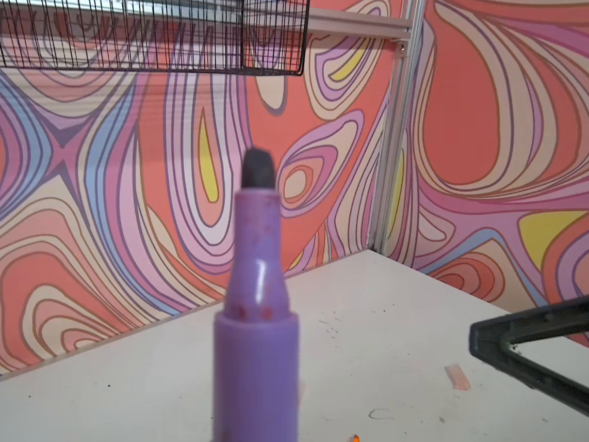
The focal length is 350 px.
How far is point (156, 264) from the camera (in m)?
0.62
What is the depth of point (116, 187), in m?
0.54
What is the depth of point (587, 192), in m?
0.55
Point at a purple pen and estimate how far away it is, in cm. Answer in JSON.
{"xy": [254, 423], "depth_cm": 5.6}
